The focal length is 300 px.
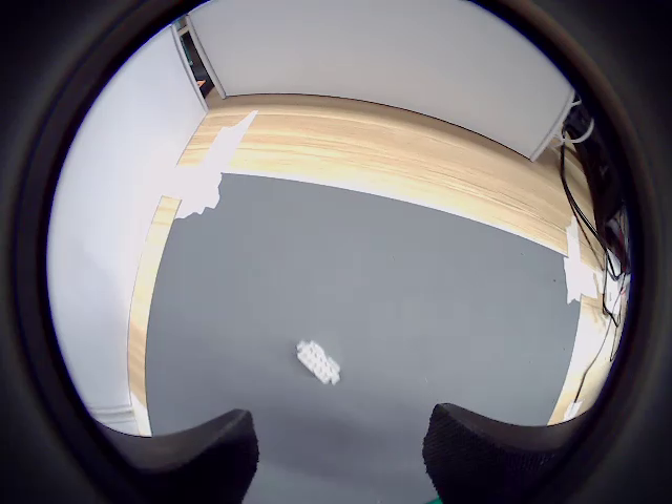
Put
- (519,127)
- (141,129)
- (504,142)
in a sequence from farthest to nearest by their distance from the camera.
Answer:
(504,142)
(519,127)
(141,129)

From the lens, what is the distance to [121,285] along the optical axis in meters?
0.183

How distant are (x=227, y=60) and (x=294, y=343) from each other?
25.7 cm

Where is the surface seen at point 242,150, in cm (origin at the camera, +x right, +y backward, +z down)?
(-8.4, -22.9, -9.5)

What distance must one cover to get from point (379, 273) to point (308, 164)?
10.0cm

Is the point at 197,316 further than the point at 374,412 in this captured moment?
Yes

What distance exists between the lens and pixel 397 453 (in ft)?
0.517

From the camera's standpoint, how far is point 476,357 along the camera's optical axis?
0.173 meters

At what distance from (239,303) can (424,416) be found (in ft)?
0.492

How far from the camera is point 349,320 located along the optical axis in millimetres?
187

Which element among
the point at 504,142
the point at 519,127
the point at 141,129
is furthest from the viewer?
the point at 504,142

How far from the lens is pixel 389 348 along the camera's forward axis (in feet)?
0.592

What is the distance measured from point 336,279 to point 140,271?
0.596 ft

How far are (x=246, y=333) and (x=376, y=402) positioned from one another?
0.098m

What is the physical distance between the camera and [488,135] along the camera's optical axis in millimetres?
216

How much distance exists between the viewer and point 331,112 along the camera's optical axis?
0.769ft

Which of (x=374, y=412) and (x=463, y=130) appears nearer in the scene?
(x=374, y=412)

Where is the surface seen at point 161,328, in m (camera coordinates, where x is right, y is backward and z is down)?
(-0.147, -0.192, 0.056)

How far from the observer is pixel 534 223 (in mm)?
196

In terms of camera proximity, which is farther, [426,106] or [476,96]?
[426,106]

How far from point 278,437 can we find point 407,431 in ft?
0.296

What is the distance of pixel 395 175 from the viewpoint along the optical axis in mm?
213

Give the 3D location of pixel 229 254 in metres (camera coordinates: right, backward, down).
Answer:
(-0.079, -0.204, -0.004)
